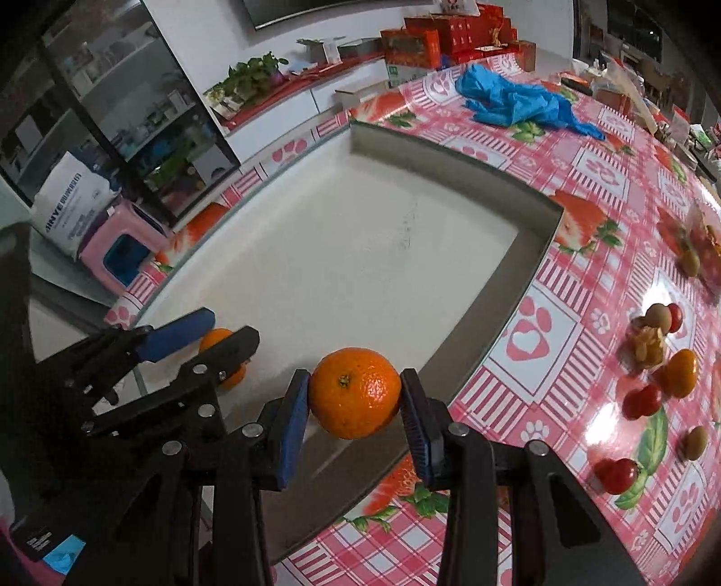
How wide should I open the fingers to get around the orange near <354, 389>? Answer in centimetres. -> roughly 3.6 centimetres
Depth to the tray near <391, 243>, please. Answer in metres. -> roughly 0.193 metres
